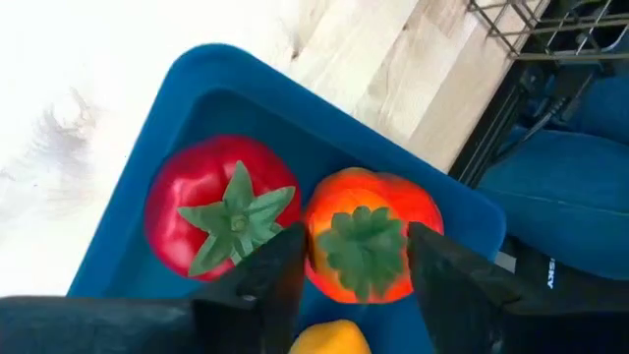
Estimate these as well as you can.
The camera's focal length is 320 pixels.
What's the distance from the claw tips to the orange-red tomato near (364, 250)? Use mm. 16 mm
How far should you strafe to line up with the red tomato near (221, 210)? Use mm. Left: 46 mm
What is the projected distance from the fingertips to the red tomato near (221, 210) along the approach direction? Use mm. 12 mm
